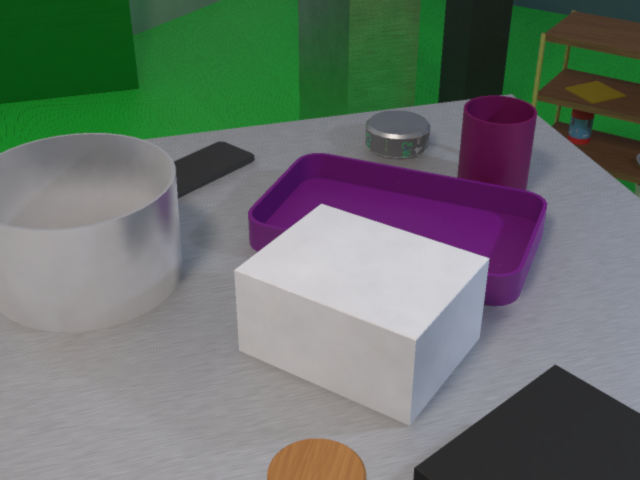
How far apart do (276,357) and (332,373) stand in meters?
0.060

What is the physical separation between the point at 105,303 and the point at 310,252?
8.00 inches

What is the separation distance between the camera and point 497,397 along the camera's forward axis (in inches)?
29.94

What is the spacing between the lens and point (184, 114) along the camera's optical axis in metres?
3.313

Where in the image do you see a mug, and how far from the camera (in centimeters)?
[495,142], 100.1 centimeters

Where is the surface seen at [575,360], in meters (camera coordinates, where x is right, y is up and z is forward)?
(0.233, -0.110, 0.802)

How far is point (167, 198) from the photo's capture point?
0.839m

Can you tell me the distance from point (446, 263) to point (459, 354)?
85 millimetres

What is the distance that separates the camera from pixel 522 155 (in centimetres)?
101.7

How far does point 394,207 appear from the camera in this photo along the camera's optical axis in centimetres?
103.1

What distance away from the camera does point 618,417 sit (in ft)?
2.172

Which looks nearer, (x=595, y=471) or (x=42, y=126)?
(x=595, y=471)

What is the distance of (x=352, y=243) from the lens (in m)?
0.800

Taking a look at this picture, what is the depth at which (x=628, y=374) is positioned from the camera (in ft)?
2.579

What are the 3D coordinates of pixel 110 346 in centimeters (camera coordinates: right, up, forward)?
(-19.5, -9.9, 81.9)

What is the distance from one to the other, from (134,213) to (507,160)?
17.46 inches

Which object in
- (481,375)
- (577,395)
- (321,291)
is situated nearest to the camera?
(577,395)

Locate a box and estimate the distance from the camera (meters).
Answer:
[361, 309], 0.716 meters

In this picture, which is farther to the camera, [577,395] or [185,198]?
[185,198]
